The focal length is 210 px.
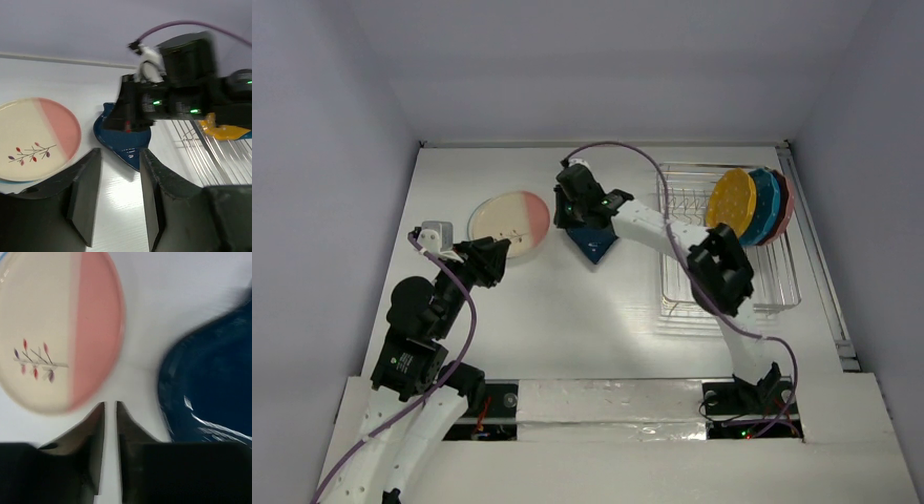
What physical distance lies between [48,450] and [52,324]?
0.246 meters

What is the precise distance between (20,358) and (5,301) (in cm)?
7.9

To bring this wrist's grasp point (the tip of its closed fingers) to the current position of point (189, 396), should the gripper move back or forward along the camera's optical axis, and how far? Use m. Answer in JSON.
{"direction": "forward", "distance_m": 0.052}

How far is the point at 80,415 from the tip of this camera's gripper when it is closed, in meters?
0.122

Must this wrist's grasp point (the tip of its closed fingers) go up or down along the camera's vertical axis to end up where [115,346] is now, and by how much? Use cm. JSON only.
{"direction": "up", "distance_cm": 5.2}

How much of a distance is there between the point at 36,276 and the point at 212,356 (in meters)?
0.226

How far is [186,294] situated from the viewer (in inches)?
8.24

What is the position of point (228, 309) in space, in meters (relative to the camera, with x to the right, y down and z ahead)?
(0.097, -0.064, 0.199)

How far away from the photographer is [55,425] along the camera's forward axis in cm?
27.2

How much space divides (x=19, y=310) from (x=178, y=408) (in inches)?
9.20

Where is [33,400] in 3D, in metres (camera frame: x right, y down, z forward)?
(-0.122, 0.029, 0.268)

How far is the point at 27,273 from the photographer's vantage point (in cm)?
25.5

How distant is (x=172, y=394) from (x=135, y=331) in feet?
0.264

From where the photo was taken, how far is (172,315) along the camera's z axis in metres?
0.215

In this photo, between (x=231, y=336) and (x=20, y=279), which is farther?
(x=20, y=279)

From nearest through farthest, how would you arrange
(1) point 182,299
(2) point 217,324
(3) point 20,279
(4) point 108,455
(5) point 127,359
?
(4) point 108,455, (2) point 217,324, (1) point 182,299, (5) point 127,359, (3) point 20,279

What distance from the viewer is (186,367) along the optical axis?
7.75 inches

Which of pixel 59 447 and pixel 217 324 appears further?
pixel 217 324

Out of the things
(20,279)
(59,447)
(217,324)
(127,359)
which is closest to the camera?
(59,447)

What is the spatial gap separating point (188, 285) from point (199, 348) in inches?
2.65

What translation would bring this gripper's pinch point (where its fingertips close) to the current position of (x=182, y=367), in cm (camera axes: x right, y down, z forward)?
(6.4, -3.0, 4.8)

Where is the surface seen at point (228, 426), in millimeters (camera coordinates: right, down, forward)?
(96, 45, 195)

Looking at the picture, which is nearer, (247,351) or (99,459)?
(99,459)

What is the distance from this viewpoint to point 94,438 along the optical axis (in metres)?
0.084

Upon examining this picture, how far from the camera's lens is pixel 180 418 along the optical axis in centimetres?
19.9

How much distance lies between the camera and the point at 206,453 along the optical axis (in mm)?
33

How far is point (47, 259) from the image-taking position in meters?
0.244
